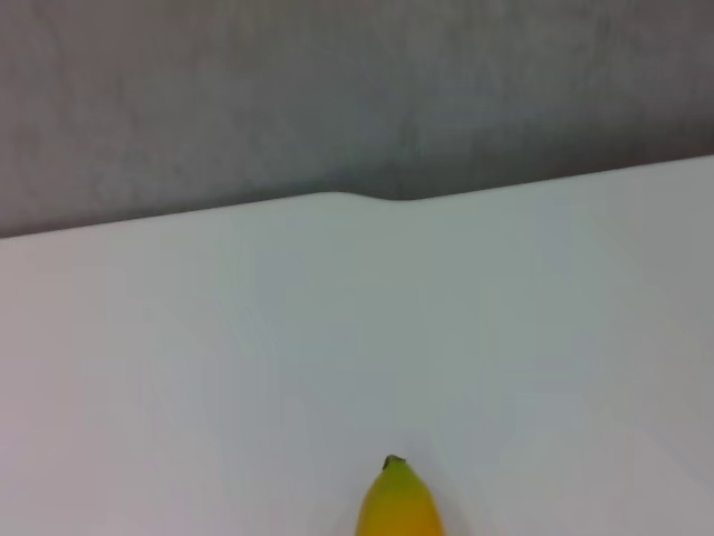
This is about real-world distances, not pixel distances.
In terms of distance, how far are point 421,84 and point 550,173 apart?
0.423 feet

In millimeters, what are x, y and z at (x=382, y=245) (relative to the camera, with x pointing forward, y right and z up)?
(415, 20, 16)

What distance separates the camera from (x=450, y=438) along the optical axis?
315mm

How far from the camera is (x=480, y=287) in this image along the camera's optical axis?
38.4 centimetres

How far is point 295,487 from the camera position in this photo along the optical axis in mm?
302

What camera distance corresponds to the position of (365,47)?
42.1 centimetres

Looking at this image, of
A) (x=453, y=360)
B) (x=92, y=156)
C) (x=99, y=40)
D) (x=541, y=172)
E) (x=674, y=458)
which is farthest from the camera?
(x=541, y=172)

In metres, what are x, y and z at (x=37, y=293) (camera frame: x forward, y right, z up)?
(0.403, -0.183, -0.013)

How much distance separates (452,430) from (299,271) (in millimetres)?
136

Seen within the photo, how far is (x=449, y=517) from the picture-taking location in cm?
28.8

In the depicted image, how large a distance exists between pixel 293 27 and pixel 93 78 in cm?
12.3

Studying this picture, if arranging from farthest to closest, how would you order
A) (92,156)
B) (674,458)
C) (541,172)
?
(541,172) > (92,156) > (674,458)

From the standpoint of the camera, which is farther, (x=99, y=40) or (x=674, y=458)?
(x=99, y=40)

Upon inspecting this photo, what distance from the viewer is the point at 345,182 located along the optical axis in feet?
1.59

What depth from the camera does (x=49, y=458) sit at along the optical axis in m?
0.32

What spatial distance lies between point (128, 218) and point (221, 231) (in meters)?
0.08

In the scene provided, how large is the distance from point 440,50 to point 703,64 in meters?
0.19

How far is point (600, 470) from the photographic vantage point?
30.1 centimetres

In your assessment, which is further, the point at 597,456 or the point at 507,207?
the point at 507,207

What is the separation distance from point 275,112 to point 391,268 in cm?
13.1

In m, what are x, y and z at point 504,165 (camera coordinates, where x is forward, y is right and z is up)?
(0.498, 0.113, 0.077)

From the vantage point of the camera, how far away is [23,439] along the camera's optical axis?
0.33 metres

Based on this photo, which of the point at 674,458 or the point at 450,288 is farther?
the point at 450,288
